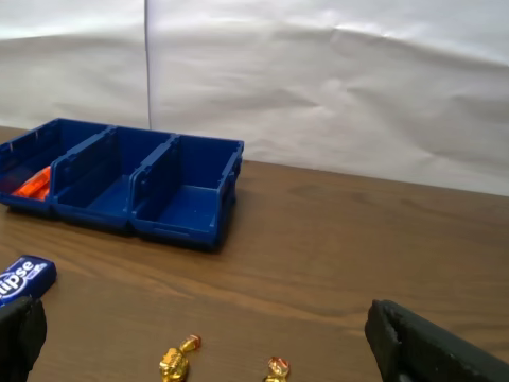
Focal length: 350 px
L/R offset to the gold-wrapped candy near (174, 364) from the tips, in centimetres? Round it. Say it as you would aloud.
Three centimetres left.
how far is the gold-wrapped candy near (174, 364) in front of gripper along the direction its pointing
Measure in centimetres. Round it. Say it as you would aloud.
Ten centimetres.
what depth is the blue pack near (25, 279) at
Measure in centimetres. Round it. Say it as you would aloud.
Thirty-one centimetres.
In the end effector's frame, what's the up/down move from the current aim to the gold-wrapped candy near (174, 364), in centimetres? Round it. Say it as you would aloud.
Sixteen centimetres down.
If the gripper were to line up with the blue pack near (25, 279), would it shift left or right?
Left.
